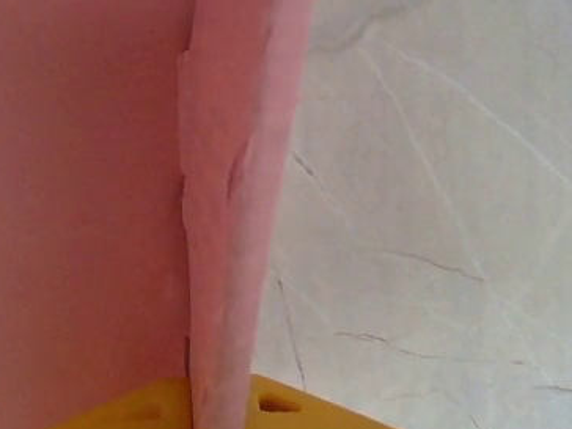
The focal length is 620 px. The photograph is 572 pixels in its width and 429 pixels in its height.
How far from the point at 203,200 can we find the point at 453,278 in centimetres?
6.1

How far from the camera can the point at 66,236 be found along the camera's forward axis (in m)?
0.090

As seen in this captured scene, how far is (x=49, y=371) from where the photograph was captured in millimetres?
94

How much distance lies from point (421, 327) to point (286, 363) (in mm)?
29

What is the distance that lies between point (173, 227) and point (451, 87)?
0.056 meters

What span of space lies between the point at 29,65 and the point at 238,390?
5.1 cm

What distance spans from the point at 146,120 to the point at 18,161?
19mm

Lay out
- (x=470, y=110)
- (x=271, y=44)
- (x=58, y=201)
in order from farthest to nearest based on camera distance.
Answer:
(x=470, y=110), (x=58, y=201), (x=271, y=44)

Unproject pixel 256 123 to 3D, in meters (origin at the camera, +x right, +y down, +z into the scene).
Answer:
(-0.003, -0.010, 0.067)

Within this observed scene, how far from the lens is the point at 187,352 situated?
10.3cm

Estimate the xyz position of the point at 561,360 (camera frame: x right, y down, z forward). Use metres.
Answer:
(0.059, 0.031, 0.145)

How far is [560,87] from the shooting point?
124 millimetres

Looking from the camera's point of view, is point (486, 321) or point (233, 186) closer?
point (233, 186)

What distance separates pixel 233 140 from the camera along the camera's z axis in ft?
0.233

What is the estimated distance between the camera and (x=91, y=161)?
8.8 centimetres

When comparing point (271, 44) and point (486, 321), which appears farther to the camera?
point (486, 321)

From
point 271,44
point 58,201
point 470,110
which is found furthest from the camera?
point 470,110

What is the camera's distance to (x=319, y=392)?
0.388ft

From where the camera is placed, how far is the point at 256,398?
83 mm

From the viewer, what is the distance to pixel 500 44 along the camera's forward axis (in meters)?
0.115

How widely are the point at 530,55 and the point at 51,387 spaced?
10.2 cm

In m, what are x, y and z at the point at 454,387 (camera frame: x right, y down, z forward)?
(0.034, 0.035, 0.133)

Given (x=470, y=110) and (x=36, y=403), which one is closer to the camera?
(x=36, y=403)
